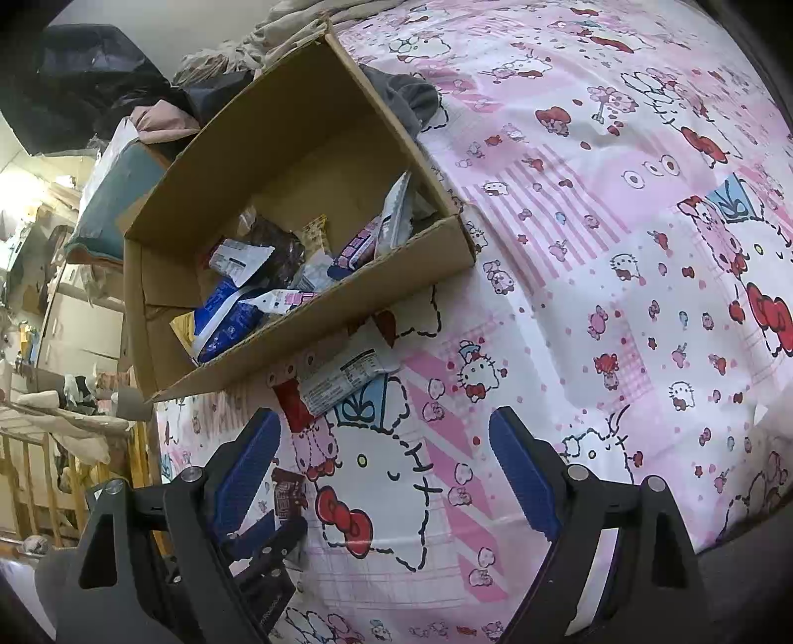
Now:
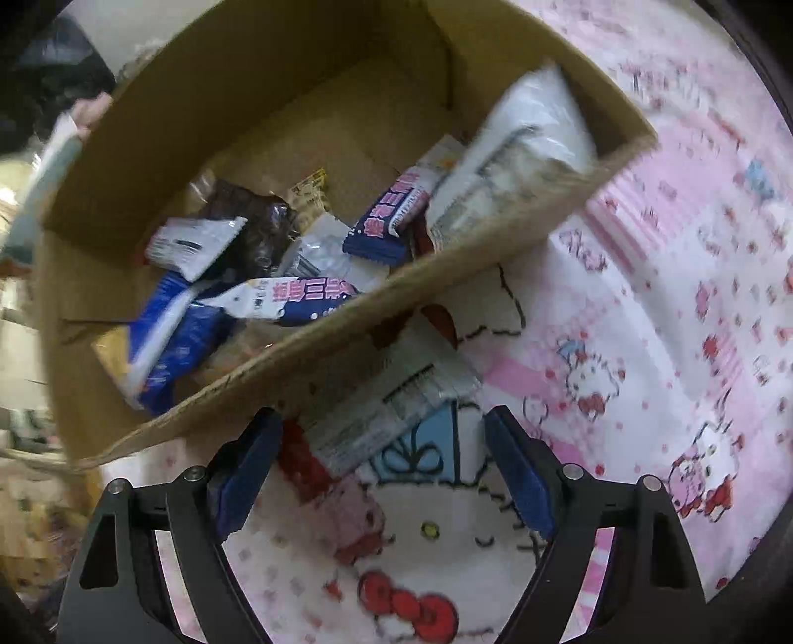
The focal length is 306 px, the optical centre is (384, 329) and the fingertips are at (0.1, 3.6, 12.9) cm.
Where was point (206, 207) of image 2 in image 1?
[250, 235]
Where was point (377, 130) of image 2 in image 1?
[364, 184]
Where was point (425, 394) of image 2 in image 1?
[364, 367]
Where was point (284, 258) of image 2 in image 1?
[295, 277]
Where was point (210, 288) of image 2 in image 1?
[250, 292]
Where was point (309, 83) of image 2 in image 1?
[319, 142]
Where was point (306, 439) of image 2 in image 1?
[299, 389]
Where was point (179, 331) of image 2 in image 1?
[229, 317]
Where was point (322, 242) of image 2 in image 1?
[317, 268]
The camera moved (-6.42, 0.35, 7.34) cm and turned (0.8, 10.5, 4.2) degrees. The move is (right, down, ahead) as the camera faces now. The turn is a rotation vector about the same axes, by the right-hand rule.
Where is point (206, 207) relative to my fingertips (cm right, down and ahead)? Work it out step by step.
Match in image 1: (250, 235)
Lens distortion: too large to triangulate
Estimated depth ≈ 16.4 cm
Right of the camera ≈ -11.6 cm
Down from the camera ≈ -8.0 cm
Offset = (right, down, depth) − fingertips = (-11.6, -8.0, 16.4) − (0.1, 3.6, 12.9) = (-11.7, -11.6, 3.5) cm
Would the fingertips close on that exact spot? no
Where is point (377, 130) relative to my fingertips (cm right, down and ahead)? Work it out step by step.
Match in image 1: (364, 184)
Lens distortion: large, but it has little effect on this depth
Without the rotation = (364, 184) rotated by (-0.8, -10.5, -4.2) degrees = (296, 189)
Shift in x = 296 − 377 = -81 px
Pixels from centre = 296 − 384 = -88 px
Depth = (focal length × move right − pixels from centre × move ahead) ÷ shift = (306 × (-6.42) − (-88) × 7.34) ÷ (-81) = (-1964.52 − (-645.92)) ÷ (-81) = -1318.6 ÷ (-81) = 16.3 cm
Right of the camera ≈ -0.4 cm
Down from the camera ≈ -12.6 cm
Offset = (right, down, depth) − fingertips = (-0.4, -12.6, 16.3) − (0.1, 3.6, 12.9) = (-0.5, -16.2, 3.4) cm
Would the fingertips close on that exact spot? no
